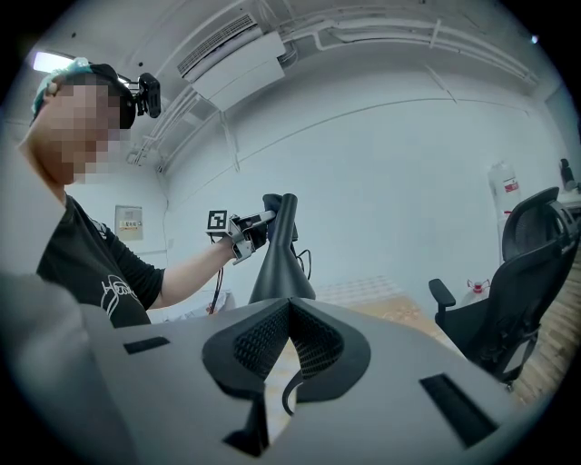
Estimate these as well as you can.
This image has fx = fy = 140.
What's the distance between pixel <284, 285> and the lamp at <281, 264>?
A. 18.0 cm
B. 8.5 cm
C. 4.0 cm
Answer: C
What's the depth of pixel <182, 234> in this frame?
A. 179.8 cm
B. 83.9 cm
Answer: A
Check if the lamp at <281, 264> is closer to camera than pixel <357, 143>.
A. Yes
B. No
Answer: A
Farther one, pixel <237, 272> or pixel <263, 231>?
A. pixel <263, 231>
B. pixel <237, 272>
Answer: B
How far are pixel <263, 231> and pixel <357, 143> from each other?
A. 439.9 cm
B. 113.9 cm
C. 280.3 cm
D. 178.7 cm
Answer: B
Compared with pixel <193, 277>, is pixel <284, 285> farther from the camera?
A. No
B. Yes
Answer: A
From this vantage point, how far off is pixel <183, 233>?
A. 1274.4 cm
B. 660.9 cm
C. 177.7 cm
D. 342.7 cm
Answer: C
